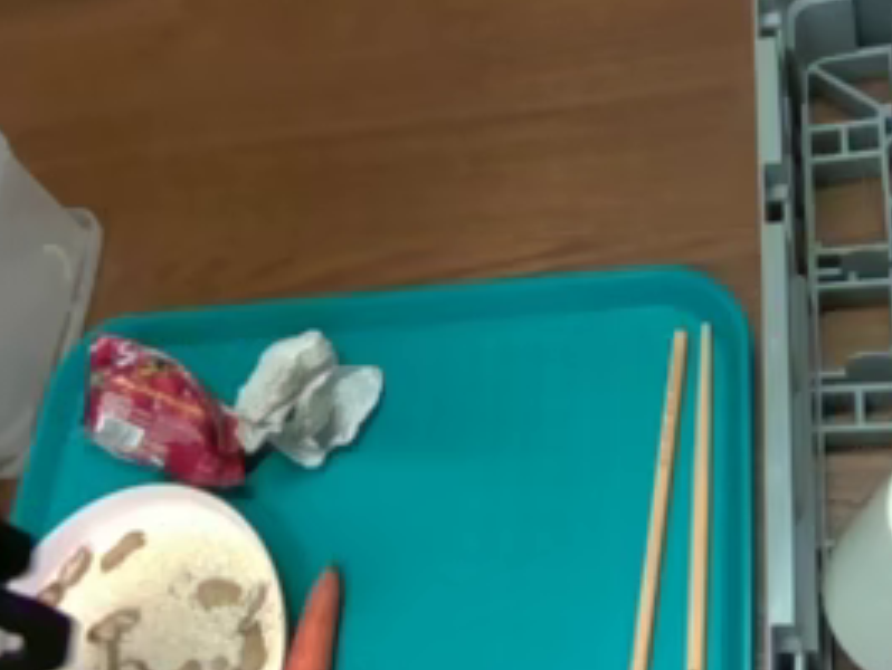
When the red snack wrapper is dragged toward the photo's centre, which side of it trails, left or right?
left
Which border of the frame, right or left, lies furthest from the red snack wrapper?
right
